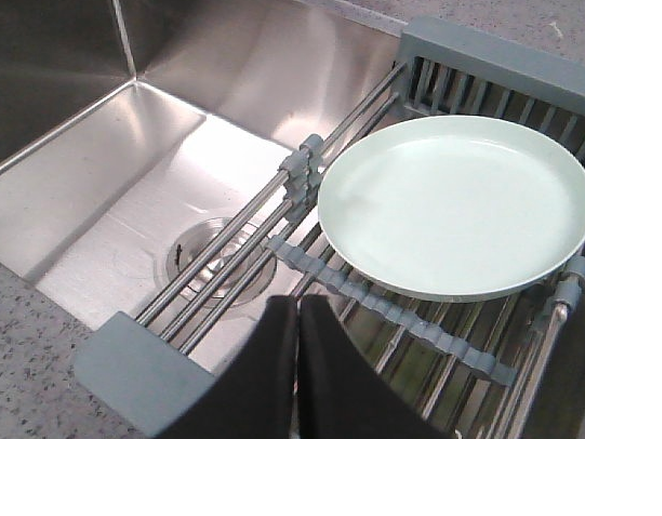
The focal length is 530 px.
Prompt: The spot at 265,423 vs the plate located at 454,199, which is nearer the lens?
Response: The spot at 265,423

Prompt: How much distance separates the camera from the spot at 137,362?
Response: 25.2 centimetres

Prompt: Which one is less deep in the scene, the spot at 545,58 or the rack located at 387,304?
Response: The rack located at 387,304

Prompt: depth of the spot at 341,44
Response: 50.8 centimetres

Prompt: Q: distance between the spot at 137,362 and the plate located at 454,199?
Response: 25.5 centimetres

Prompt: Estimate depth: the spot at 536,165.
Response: 39.8 centimetres

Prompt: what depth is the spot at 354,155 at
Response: 42.9 centimetres

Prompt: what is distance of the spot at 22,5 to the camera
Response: 56.4 centimetres

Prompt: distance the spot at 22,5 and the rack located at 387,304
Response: 49.4 centimetres

